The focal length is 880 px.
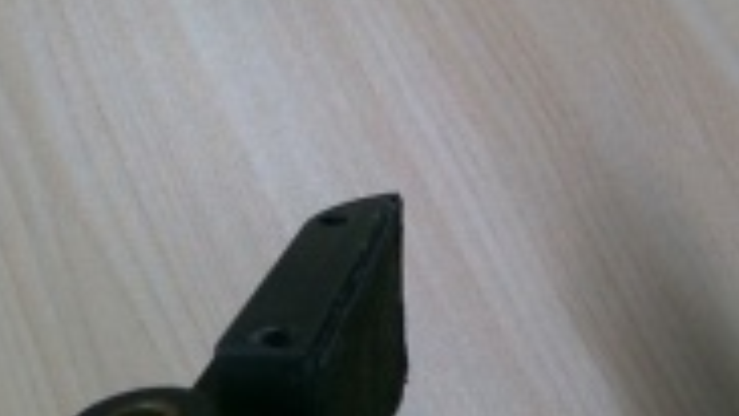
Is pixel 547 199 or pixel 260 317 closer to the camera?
pixel 260 317

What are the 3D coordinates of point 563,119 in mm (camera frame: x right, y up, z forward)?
(34, 16, 151)

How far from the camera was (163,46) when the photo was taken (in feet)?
0.59

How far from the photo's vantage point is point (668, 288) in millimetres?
141

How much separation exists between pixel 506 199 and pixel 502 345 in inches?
0.99

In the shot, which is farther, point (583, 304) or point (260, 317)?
point (583, 304)

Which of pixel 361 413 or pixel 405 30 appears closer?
pixel 361 413

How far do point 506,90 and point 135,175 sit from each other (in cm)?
7.5

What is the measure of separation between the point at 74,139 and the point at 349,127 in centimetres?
5.8

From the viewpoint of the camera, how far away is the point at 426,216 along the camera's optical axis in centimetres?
15.8

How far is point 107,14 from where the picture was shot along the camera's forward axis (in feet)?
0.61

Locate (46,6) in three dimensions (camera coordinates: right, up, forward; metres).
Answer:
(-0.064, 0.041, 0.192)

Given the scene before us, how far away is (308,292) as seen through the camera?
0.08 metres

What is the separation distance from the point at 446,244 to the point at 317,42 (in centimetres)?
4.6

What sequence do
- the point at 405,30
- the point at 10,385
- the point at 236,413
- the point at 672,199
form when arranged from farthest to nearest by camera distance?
the point at 10,385 > the point at 405,30 > the point at 672,199 > the point at 236,413

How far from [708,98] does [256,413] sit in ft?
0.34

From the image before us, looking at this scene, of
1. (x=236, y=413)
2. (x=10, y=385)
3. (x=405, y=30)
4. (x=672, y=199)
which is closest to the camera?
(x=236, y=413)

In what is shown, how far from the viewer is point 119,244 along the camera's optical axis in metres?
0.18

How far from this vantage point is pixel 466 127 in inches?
6.19

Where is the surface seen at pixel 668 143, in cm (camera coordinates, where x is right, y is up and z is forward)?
(5.1, 1.1, 14.4)

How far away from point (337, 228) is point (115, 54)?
10.6 centimetres

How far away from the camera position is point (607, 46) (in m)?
0.15

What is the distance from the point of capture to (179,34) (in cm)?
18.0
